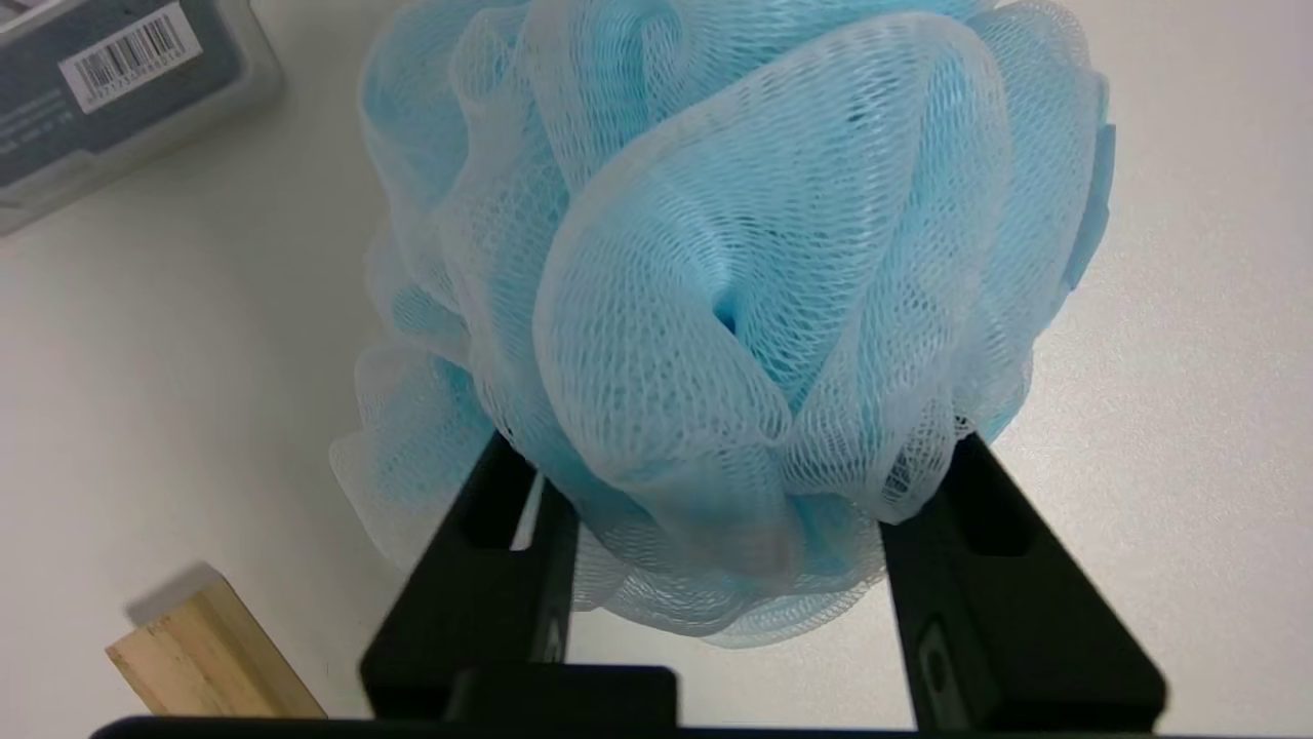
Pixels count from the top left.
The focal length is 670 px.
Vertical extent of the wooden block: 0.015 meters
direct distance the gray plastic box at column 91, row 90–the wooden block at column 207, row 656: 0.154 meters
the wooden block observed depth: 0.186 meters
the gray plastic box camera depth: 0.167 meters
